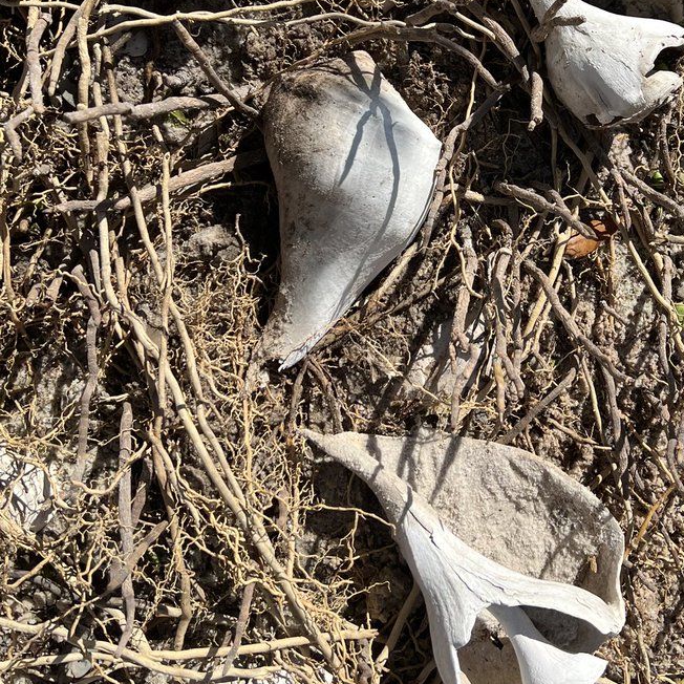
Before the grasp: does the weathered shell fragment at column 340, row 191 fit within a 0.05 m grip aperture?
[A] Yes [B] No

B

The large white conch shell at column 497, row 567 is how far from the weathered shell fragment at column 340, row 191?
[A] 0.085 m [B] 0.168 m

B

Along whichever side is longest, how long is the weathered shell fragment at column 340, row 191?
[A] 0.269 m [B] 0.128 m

B

